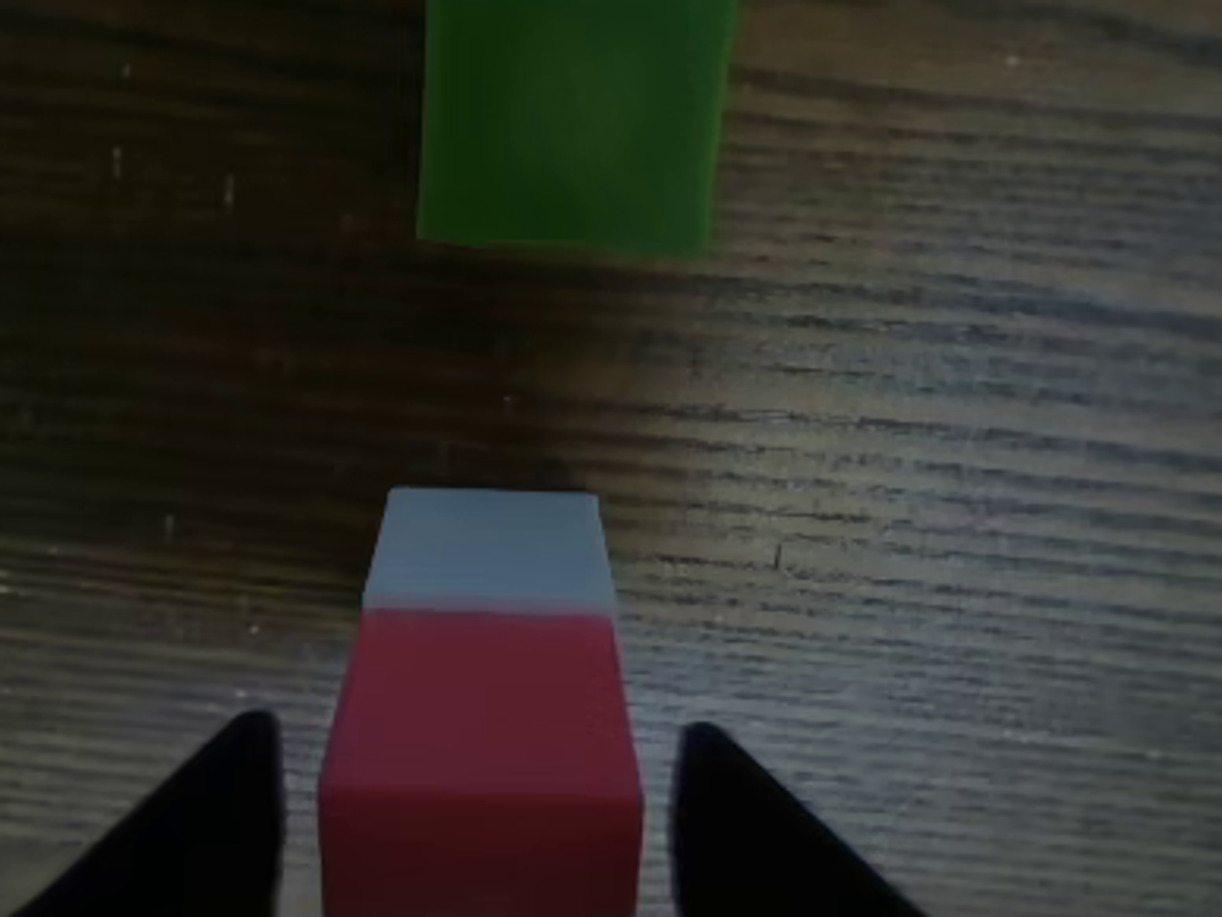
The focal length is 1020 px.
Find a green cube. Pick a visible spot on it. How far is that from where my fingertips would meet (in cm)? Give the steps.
Where the fingertips would meet: at (465, 784), depth ≈ 9.6 cm
Green cube: at (581, 89), depth ≈ 8.7 cm
Ahead = object depth − fingertip depth = 8.7 − 9.6 = -0.9 cm
Right of the fingertips ≈ 1.0 cm
Down from the fingertips ≈ -6.3 cm
Straight-line distance = √(ahead² + right² + down²) = √((-0.9)² + 1.0² + (-6.3)²) = 6.4 cm
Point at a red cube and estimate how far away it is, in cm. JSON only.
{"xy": [480, 814], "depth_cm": 7.9}
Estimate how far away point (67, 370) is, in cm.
12.3
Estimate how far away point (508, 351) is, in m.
0.121
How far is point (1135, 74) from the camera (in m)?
0.109
